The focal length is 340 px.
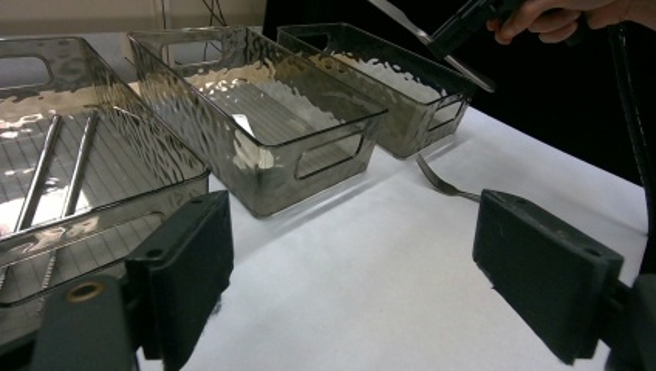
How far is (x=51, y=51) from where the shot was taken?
328mm

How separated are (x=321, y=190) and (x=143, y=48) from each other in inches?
9.34

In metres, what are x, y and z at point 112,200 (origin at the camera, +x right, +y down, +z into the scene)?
(-0.179, 0.012, 0.276)

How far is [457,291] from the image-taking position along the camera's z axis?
273mm

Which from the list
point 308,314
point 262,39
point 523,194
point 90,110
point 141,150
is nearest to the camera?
point 308,314

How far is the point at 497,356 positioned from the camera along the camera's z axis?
0.772ft

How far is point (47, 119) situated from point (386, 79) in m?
0.455

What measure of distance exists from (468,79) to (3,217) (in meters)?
0.513

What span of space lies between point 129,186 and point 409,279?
25.2 cm

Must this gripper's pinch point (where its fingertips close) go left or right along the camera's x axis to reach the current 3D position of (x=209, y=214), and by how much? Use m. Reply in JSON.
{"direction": "left", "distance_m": 0.039}

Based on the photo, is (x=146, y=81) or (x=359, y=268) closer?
(x=359, y=268)

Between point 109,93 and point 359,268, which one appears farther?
point 109,93

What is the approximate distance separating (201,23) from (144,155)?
5.001ft

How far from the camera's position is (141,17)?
1384 millimetres

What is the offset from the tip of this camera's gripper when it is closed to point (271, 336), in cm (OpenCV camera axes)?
(-4.6, 9.0, 10.2)

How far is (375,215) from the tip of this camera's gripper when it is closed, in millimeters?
216

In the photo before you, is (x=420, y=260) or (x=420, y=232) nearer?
(x=420, y=260)

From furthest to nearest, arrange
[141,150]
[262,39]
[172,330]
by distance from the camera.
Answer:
[262,39] > [141,150] > [172,330]

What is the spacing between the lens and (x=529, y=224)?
0.076m

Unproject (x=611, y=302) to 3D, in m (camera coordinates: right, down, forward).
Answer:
(0.052, 0.021, 0.061)

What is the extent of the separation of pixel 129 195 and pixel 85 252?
0.063m

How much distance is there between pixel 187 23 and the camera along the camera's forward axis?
5.022ft

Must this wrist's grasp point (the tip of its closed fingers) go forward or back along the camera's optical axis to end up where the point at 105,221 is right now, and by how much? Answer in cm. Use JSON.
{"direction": "forward", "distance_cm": 6.4}

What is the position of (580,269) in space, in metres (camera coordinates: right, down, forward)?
(0.048, 0.016, 0.063)

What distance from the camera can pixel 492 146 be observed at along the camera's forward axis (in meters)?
0.490

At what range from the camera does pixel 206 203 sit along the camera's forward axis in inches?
3.46

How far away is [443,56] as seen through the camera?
0.368 m
